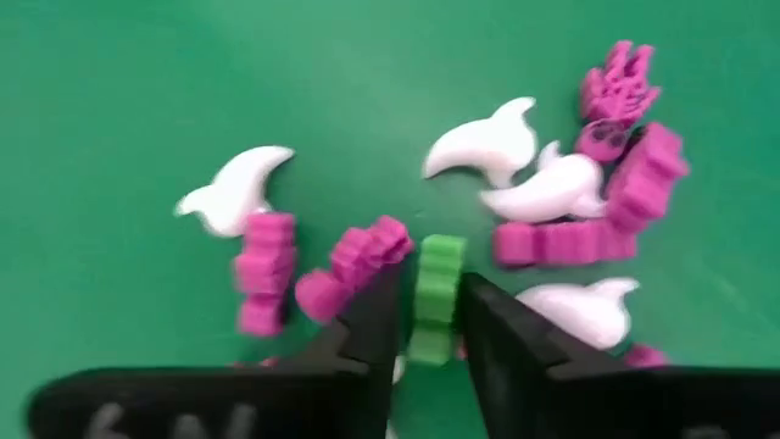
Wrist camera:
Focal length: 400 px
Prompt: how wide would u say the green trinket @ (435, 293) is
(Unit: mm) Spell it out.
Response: ten millimetres

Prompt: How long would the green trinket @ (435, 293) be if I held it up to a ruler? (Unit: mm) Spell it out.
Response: thirty-two millimetres

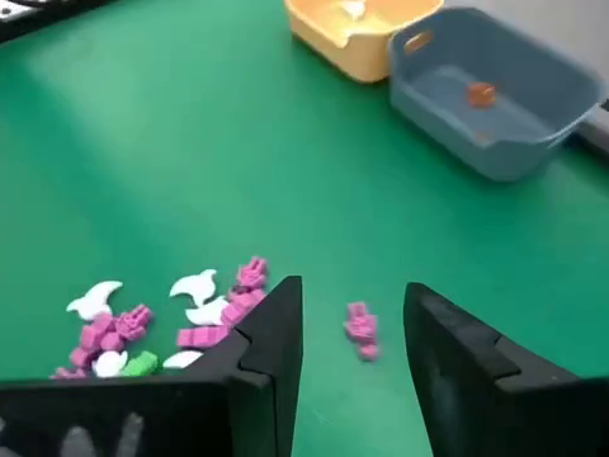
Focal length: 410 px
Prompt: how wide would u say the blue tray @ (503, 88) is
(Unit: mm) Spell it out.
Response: one hundred twelve millimetres

